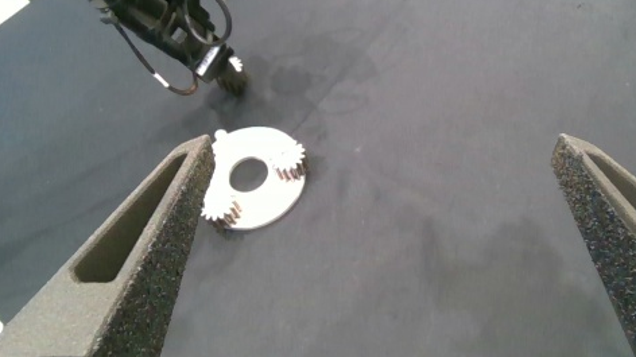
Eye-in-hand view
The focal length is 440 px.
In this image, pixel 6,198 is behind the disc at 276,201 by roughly 7.9 centimetres.
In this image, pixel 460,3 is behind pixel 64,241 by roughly 8.9 centimetres.
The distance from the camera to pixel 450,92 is 55.2 centimetres.
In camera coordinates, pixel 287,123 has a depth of 57.0 centimetres.
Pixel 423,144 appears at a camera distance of 52.0 centimetres.
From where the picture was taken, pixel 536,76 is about 54.1 centimetres away.
